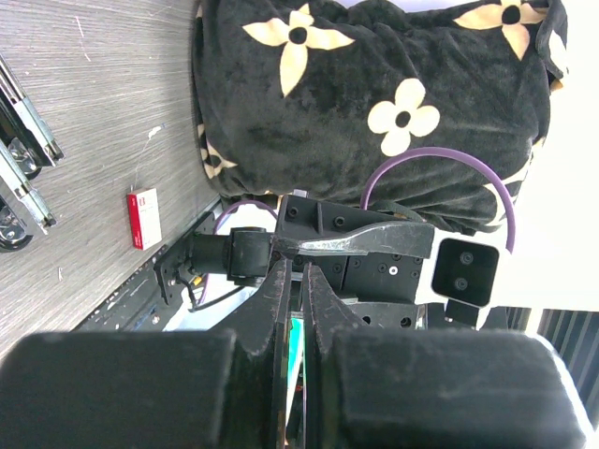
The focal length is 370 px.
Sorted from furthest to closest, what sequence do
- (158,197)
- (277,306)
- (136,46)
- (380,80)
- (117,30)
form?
1. (380,80)
2. (158,197)
3. (136,46)
4. (117,30)
5. (277,306)

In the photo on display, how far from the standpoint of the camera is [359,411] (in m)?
0.03

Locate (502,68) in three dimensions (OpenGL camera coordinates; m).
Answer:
(0.306, 0.237, -0.547)

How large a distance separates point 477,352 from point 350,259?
0.21 metres

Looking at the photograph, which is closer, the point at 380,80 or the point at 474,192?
the point at 380,80

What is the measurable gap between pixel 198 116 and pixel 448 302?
1.653ft

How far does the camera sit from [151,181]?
0.48 meters

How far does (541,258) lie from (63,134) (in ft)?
2.83

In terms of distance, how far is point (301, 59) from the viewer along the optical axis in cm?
54.6

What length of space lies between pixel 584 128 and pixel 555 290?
13.94 inches

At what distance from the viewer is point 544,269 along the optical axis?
77.8cm

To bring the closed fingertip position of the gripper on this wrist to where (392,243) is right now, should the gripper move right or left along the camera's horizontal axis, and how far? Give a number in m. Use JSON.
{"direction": "right", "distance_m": 0.058}

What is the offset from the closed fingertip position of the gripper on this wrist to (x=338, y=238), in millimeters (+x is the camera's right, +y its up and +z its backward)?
(22, 10, -40)

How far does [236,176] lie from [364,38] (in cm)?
29.9

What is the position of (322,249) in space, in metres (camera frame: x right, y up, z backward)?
(0.011, -0.011, -0.179)

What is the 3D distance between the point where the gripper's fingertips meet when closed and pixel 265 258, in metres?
0.39

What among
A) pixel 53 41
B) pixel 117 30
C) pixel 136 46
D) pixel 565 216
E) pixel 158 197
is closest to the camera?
pixel 53 41

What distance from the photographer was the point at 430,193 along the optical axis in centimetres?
61.0

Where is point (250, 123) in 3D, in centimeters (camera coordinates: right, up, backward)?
(-7.7, 16.1, -57.5)

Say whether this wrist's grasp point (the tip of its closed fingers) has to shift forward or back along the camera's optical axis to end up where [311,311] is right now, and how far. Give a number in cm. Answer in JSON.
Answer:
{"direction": "back", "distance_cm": 5.8}

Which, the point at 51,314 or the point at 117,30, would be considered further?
the point at 117,30

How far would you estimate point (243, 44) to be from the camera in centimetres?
55.7

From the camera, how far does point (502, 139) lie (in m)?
0.56

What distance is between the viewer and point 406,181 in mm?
594

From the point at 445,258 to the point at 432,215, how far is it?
0.43 metres

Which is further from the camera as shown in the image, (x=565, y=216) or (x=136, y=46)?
(x=565, y=216)

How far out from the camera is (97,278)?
0.38 m
